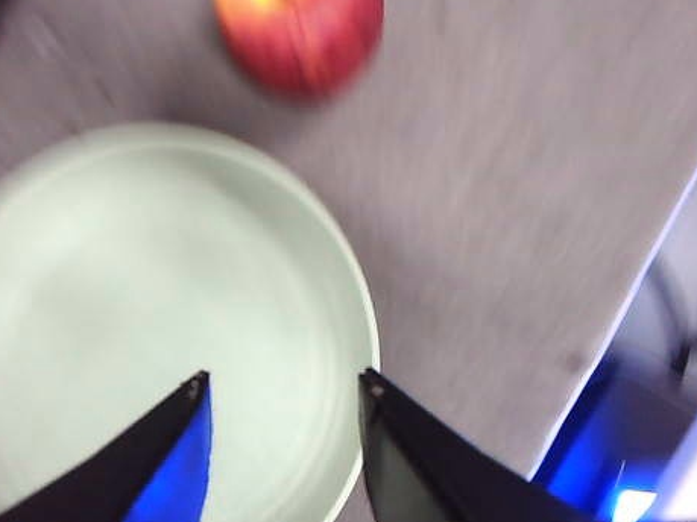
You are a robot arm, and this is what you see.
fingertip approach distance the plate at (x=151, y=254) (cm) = 17.9
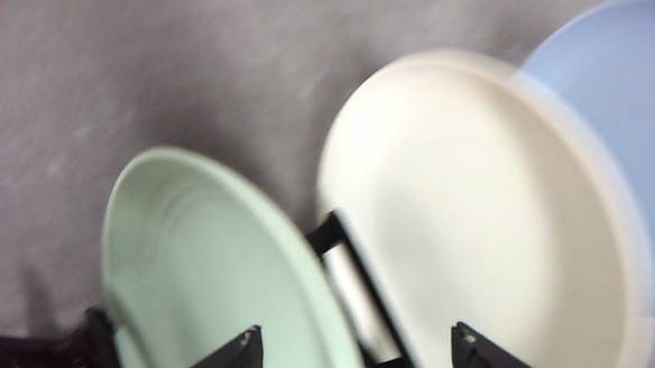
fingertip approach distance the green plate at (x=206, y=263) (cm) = 12.9
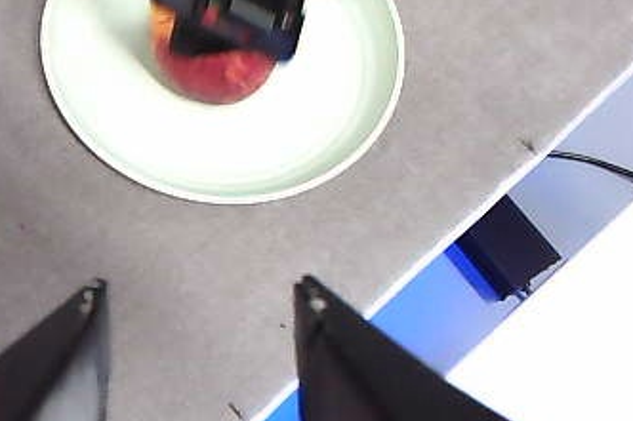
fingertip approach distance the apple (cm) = 31.0
